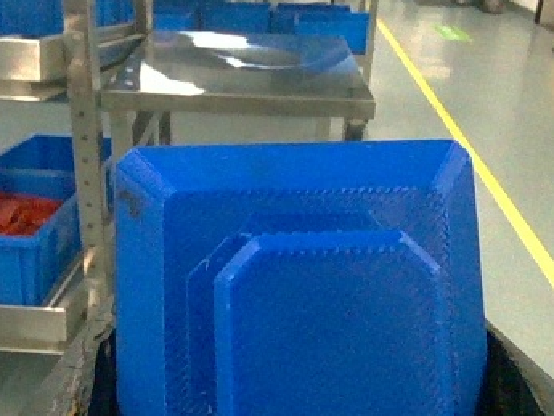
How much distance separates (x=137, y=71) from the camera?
1402 mm

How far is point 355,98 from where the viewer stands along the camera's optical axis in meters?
1.280

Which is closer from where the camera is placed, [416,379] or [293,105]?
[416,379]

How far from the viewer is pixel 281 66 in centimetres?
149.7

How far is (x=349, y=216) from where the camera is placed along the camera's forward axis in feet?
0.242

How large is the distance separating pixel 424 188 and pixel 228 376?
3.0cm

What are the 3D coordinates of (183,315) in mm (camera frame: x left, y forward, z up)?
(10, 71, -12)

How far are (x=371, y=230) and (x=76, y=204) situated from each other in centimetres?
148.5

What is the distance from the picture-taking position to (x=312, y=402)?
7.3cm

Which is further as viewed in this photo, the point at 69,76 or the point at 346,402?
the point at 69,76

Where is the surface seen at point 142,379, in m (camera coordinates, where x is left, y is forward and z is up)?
(0.015, 0.074, -0.020)

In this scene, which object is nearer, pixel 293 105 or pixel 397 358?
pixel 397 358

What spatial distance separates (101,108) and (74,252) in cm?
40.7

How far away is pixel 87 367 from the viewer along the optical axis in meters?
0.073

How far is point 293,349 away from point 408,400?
0.052 ft

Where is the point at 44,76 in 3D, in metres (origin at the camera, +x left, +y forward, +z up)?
(0.403, 1.088, 0.228)

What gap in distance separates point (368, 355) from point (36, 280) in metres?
1.319

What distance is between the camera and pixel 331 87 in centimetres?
134.9

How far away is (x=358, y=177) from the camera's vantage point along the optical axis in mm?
75

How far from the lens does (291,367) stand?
7.2 cm

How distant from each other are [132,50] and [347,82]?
0.603 metres
